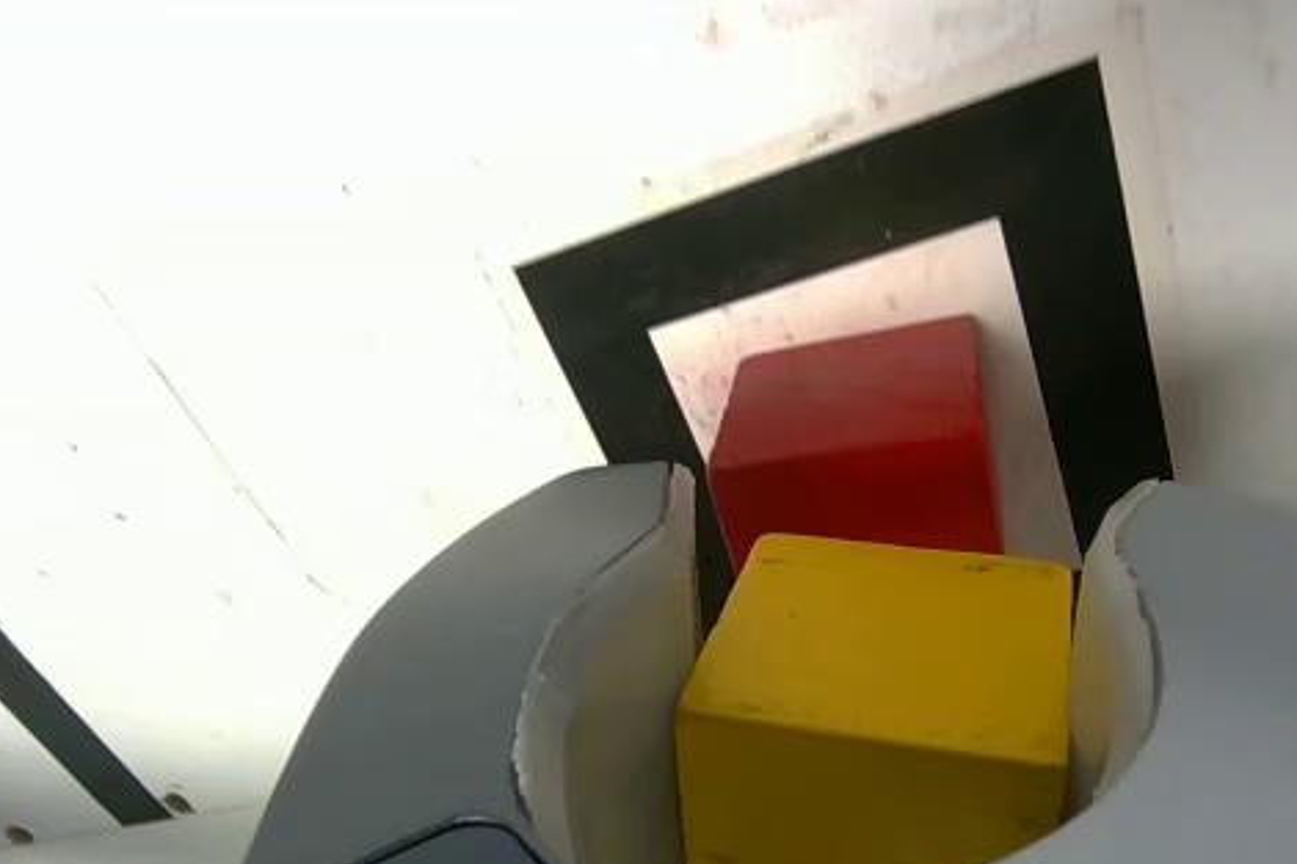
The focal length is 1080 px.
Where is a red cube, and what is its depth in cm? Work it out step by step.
Location: (851, 437)
Opposite edges: (711, 466), (988, 433)
Size in pixels = sqrt((988 - 711)^2 + (466 - 433)^2) = 279 px
Physical size: about 4.0 cm
Distance from the camera = focal length * physical size / size in pixels = 1080 * 4.0 / 279 = 15.5 cm
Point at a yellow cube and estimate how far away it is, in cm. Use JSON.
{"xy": [876, 696], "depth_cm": 11.0}
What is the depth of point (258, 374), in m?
0.208
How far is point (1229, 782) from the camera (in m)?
0.067
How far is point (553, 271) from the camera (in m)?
0.186
